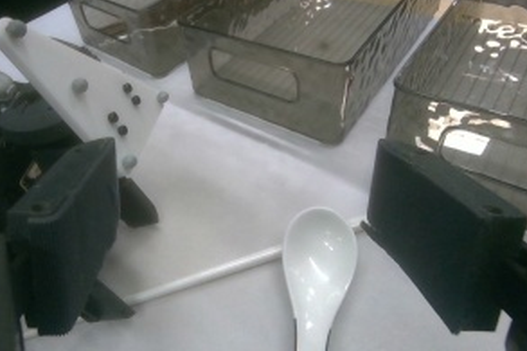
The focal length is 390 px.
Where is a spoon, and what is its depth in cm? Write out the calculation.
Position in the image: (321, 242)
Opposite edges: (286, 279), (349, 279)
Size in pixels = 349 − 286 = 63 px
Real size ≈ 3.5 cm
Distance from the camera = focal length × real size / size in pixels = 390 × 3.5 / 63 = 21.7 cm
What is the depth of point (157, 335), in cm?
22.2
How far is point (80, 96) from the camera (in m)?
0.167
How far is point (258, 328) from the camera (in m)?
0.217
